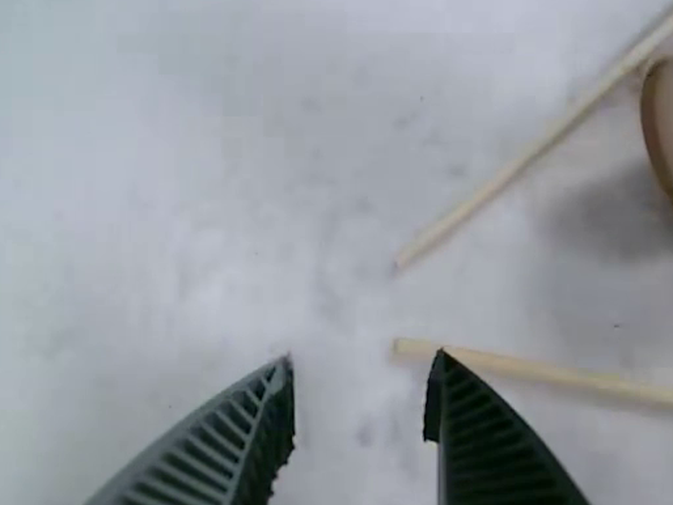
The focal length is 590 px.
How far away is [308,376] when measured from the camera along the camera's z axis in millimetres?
170

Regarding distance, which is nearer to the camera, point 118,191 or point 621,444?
point 621,444

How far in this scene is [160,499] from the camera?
0.09 meters

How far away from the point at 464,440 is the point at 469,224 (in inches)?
3.26

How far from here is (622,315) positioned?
0.16 metres

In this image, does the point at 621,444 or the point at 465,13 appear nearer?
the point at 621,444

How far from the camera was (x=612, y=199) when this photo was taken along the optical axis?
17.2 centimetres

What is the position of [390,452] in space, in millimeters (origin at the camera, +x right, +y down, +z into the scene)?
(15, 54, 161)

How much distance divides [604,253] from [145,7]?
0.581ft

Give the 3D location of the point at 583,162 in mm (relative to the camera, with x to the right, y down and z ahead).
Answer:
(71, -26, 177)

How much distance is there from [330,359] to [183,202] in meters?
0.07

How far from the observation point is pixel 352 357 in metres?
0.17

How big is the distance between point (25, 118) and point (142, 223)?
0.214 feet

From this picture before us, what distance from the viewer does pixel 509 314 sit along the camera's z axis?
0.549ft

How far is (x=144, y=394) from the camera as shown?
0.577ft

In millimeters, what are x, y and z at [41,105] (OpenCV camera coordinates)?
(-107, -53, 212)

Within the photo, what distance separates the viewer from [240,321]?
177 millimetres

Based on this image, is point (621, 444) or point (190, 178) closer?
point (621, 444)

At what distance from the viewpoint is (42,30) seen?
0.22 metres

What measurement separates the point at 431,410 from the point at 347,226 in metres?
0.07
